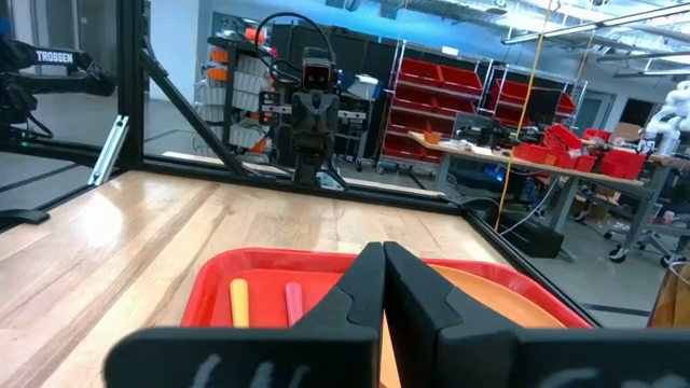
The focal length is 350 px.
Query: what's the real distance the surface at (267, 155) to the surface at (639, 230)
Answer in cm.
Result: 325.1 cm.
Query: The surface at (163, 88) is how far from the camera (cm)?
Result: 64.7 cm.
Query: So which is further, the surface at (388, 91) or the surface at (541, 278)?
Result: The surface at (388, 91).
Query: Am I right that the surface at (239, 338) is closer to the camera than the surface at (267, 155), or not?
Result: Yes.
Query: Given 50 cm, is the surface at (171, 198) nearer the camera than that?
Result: No.
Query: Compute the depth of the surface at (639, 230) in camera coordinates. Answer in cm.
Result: 297.0 cm.
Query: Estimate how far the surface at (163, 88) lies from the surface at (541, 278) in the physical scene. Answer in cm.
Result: 72.5 cm.
